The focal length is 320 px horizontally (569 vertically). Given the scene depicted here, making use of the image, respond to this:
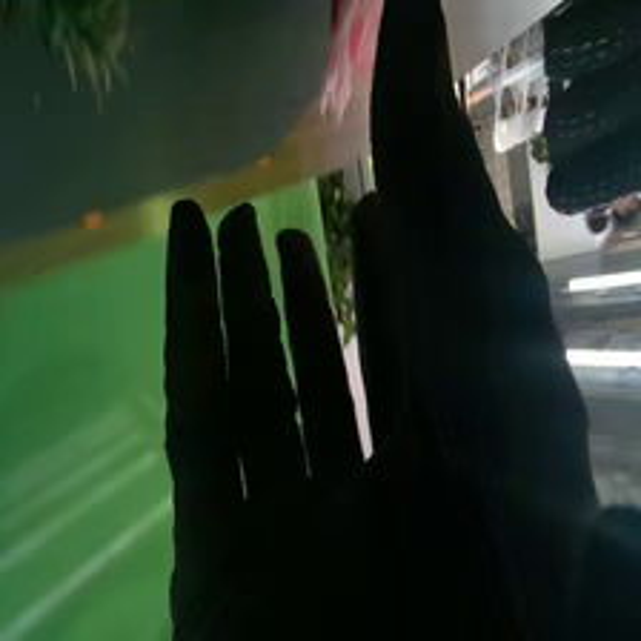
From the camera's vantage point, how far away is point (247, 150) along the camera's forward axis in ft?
0.95

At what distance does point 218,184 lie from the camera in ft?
1.07

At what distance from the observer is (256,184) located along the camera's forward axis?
0.40 meters

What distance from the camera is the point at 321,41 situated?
201 mm

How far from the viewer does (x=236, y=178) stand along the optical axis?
0.34 metres
